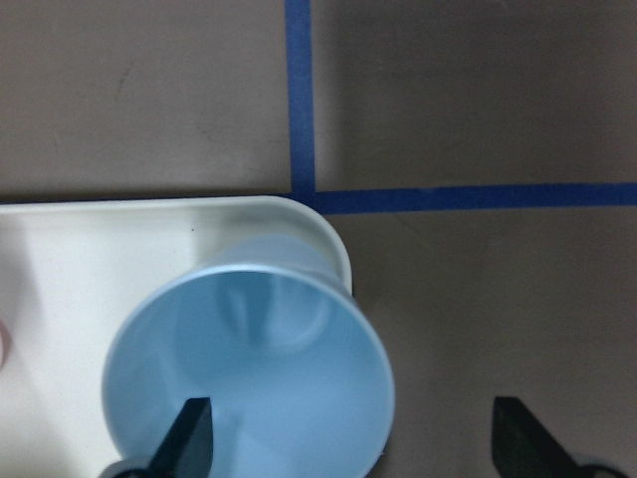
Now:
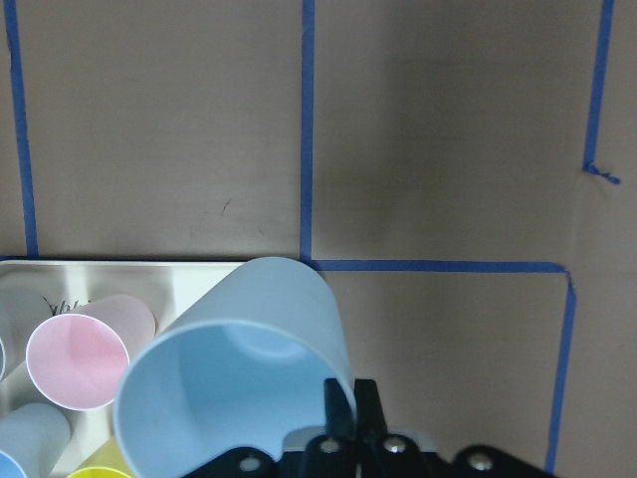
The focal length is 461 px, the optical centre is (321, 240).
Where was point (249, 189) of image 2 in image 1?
[172, 37]
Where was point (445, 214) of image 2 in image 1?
[599, 82]
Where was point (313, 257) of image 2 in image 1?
[318, 186]
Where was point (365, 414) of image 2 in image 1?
on the gripper
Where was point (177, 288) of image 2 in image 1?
[39, 261]
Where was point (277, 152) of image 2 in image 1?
out of view
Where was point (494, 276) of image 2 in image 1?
out of view
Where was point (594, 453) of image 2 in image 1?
out of view
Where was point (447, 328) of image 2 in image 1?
[589, 319]
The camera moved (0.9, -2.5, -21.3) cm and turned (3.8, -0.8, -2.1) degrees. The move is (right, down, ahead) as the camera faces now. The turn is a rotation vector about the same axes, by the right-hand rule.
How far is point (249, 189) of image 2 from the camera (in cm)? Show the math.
Match in image 1: (172, 37)
Lens distortion: small
With the camera's turn undone = (172, 37) rotated by (-3.8, 0.8, 2.1) degrees = (190, 68)
Parallax in y = 68 − 189 = -121 px
Pixels from centre = 68 − 240 = -172 px
Depth = (focal length × move down − pixels from centre × move ahead) / parallax = (461 × (-2.5) − (-172) × (-21.3)) / (-121) = (-1152.5 − 3663.6) / (-121) = -4816.1 / (-121) = 39.8 cm
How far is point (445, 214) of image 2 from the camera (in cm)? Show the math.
Match in image 1: (599, 82)
Lens distortion: small
With the camera's turn undone = (599, 82) rotated by (-3.8, 0.8, 2.1) degrees = (607, 124)
Parallax in x = 607 − 445 = 162 px
Pixels from centre = 607 − 321 = 286 px
Depth = (focal length × move right − pixels from centre × move ahead) / parallax = (461 × 0.9 − 286 × (-21.3)) / 162 = (414.9 − (-6091.8)) / 162 = 6506.7 / 162 = 40.2 cm
